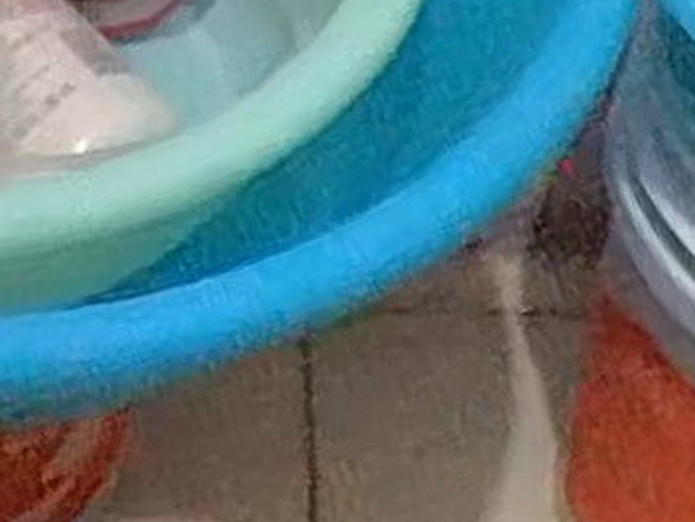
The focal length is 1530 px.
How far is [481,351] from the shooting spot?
1086 mm

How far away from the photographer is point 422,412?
3.608 ft

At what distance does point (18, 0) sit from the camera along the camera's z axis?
1.734 feet

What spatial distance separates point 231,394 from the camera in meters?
1.115

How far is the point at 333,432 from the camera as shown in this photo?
44.11 inches

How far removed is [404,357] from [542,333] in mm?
97

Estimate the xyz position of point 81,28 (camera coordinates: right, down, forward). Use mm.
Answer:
(-92, -81, 525)

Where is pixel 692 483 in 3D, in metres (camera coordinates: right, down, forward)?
(0.165, 0.106, 0.777)

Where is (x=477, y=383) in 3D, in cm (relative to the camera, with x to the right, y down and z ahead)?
(8.9, 8.4, 108.9)

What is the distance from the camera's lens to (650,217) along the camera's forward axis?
0.655 metres

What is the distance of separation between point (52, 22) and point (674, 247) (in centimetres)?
28.7

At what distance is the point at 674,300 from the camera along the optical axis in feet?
2.288

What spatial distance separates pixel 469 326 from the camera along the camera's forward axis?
1.080 meters

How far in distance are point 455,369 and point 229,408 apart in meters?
0.164

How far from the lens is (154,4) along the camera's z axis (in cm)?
62.0

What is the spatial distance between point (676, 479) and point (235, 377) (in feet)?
1.312

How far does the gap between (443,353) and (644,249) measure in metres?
0.417

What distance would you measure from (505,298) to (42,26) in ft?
1.968
